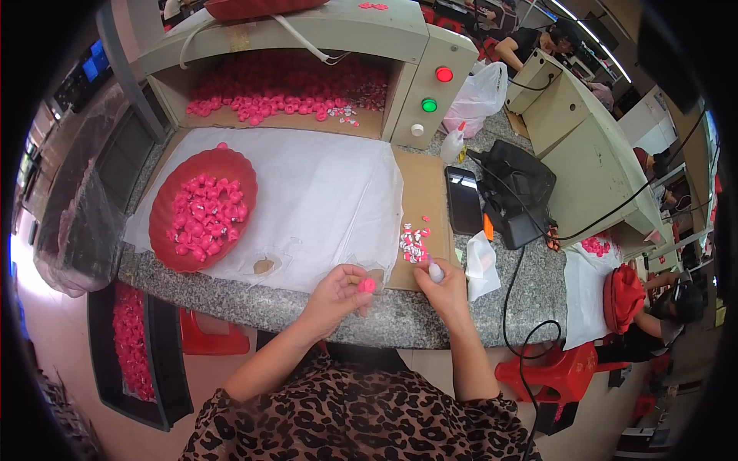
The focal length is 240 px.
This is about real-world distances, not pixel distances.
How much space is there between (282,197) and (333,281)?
0.188 meters

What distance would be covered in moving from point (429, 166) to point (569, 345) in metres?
0.612

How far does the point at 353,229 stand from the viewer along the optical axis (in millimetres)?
407

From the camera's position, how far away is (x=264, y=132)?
440 millimetres

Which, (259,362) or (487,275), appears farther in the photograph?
(487,275)

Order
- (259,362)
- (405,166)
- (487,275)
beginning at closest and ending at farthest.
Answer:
1. (259,362)
2. (487,275)
3. (405,166)

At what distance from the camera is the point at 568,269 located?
19.53 inches

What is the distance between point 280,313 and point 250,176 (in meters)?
0.267

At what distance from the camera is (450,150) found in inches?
18.65

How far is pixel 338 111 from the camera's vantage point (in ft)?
1.560

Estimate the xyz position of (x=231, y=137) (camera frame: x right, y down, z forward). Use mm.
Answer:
(-329, -261, 428)

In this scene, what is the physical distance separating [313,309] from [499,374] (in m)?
1.294

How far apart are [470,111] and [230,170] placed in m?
0.622

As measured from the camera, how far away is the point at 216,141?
16.39 inches

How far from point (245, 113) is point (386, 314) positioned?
0.540 m

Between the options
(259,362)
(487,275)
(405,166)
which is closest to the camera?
(259,362)

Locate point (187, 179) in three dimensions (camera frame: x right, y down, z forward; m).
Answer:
(-0.389, -0.147, 0.363)

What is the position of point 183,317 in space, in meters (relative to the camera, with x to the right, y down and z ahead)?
(-0.628, 0.224, 0.567)

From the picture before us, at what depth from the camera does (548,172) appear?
19.02 inches

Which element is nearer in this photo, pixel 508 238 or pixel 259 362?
pixel 259 362

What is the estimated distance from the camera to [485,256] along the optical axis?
44.1cm

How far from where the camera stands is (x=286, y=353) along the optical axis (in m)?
0.296
